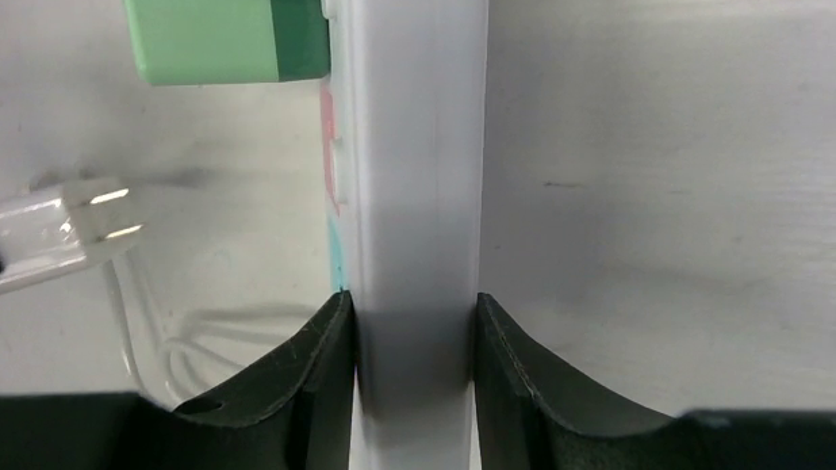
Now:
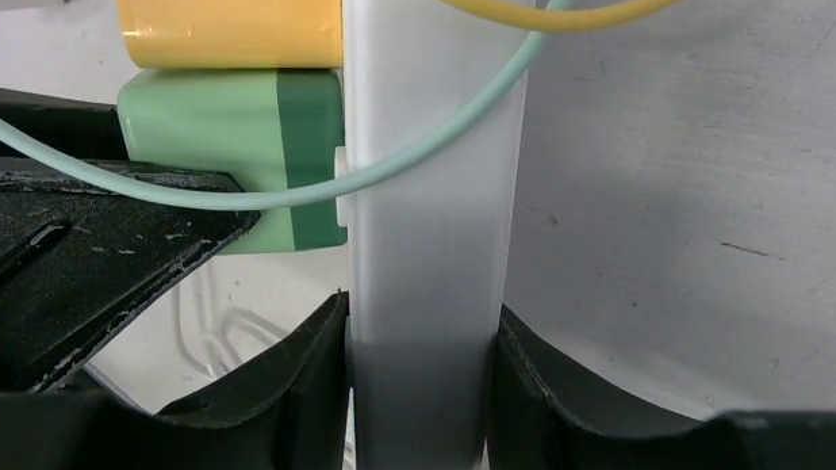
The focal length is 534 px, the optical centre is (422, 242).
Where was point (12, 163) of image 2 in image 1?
moved
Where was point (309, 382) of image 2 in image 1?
on the gripper
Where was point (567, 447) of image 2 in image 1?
on the gripper
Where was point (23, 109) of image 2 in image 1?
moved
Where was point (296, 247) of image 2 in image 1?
moved
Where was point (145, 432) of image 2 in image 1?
on the gripper
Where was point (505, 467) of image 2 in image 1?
on the gripper
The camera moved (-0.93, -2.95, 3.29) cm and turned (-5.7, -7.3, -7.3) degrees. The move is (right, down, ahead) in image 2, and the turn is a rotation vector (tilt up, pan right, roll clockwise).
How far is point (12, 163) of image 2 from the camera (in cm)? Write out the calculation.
Match in image 1: it moved, so can't triangulate
Depth by eye ≈ 10.0 cm
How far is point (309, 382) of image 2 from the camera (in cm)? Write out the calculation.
Match in image 1: it moves with the camera, so can't triangulate
Depth by eye ≈ 8.6 cm
